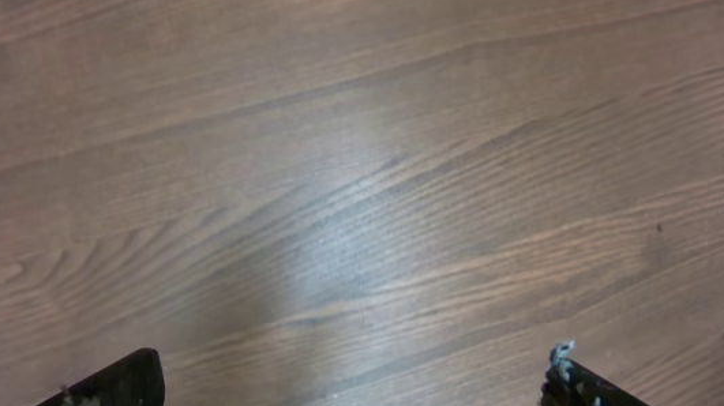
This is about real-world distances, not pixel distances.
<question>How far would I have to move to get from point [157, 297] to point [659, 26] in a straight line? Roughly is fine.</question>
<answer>Just about 64cm.</answer>
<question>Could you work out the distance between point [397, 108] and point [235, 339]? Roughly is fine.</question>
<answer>About 28cm.</answer>
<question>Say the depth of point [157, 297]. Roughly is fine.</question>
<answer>Somewhere near 40cm.</answer>
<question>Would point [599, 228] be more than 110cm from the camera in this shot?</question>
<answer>Nope.</answer>
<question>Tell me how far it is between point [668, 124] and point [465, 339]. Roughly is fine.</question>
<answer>Close to 35cm.</answer>
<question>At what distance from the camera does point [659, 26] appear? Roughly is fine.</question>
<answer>The depth is 54cm.</answer>
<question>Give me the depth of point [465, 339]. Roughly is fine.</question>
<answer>About 44cm from the camera.</answer>
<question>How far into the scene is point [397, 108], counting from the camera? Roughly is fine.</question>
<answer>Approximately 47cm.</answer>
